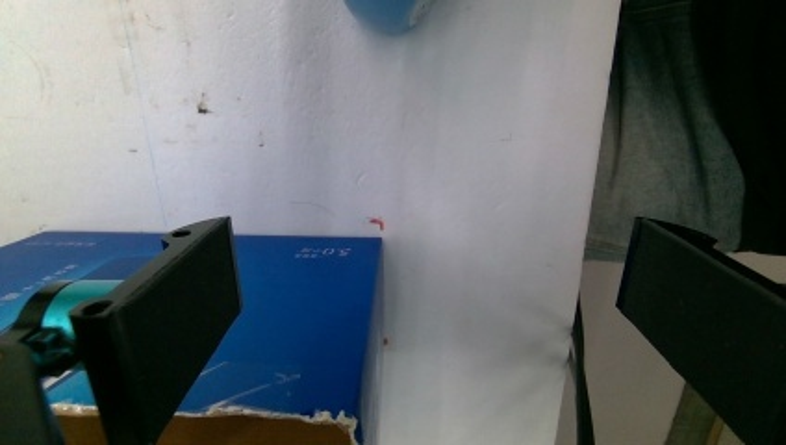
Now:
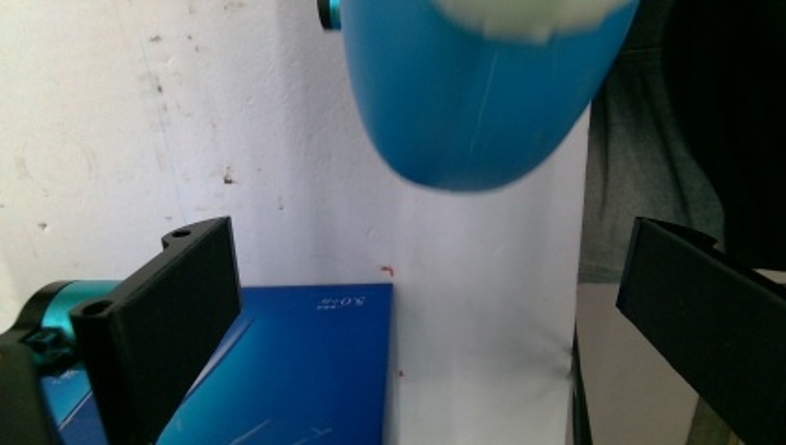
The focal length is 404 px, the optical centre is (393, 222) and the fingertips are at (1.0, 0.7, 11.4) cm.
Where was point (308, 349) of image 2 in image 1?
[282, 295]
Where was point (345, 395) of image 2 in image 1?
[321, 342]
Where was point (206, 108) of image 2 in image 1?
[180, 22]
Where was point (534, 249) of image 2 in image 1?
[540, 210]
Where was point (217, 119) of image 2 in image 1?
[193, 36]
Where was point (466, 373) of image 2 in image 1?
[455, 347]
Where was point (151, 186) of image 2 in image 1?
[113, 111]
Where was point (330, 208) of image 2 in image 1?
[317, 148]
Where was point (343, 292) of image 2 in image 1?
[327, 243]
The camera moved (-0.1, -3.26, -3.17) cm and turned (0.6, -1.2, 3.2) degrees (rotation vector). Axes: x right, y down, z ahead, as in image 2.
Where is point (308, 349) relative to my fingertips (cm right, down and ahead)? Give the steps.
Match in image 1: (282, 295)
Lens distortion: small
With the camera's turn undone = (282, 295) rotated by (-0.6, 1.2, -3.2) degrees = (295, 305)
Parallax in y = 305 - 349 = -44 px
Pixels from centre = 305 - 222 = 83 px
Depth = (focal length * move down - pixels from centre * move ahead) / parallax = (404 * (-3.26) - 83 * (-3.17)) / (-44) = (-1317.04 - (-263.11)) / (-44) = -1053.93 / (-44) = 24.0 cm
Right of the camera = (x - centre x) * depth / focal length = (308 - 393) * 24.0 / 404 = -5.0 cm
Down from the camera = (y - centre y) * depth / focal length = (349 - 222) * 24.0 / 404 = 7.5 cm
From the fingertips = (right, down, depth) - fingertips = (-5.0, 7.5, 24.0) - (1.0, 0.7, 11.4) = (-6.0, 6.8, 12.6) cm
Between the fingers? no
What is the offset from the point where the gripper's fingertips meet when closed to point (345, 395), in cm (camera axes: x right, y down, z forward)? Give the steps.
Match in image 1: (321, 342)
Lens distortion: small
With the camera's turn undone = (321, 342) rotated by (-0.6, 1.2, -3.2) degrees = (336, 350)
Parallax in y = 350 - 395 = -45 px
Pixels from centre = 350 - 222 = 128 px
Depth = (focal length * move down - pixels from centre * move ahead) / parallax = (404 * (-3.26) - 128 * (-3.17)) / (-45) = (-1317.04 - (-405.76)) / (-45) = -911.28 / (-45) = 20.3 cm
Right of the camera = (x - centre x) * depth / focal length = (345 - 393) * 20.3 / 404 = -2.4 cm
Down from the camera = (y - centre y) * depth / focal length = (395 - 222) * 20.3 / 404 = 8.7 cm
From the fingertips = (right, down, depth) - fingertips = (-2.4, 8.7, 20.3) - (1.0, 0.7, 11.4) = (-3.4, 8.0, 8.9) cm
Between the fingers? no
